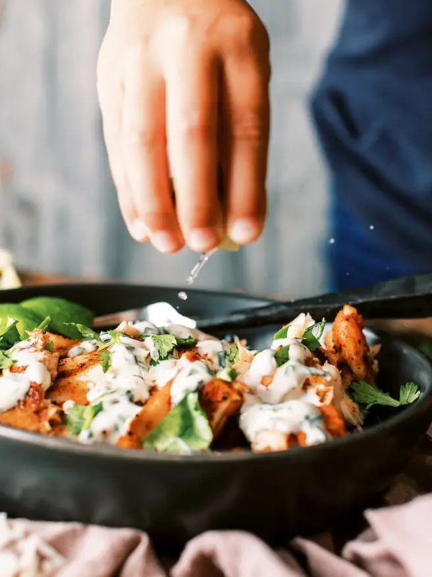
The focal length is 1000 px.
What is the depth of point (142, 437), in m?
0.343
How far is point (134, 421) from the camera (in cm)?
34.4
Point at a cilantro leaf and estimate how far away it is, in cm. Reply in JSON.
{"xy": [381, 396], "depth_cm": 40.5}
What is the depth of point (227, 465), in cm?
32.2
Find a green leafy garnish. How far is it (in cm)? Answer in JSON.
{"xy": [59, 314], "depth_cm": 47.0}
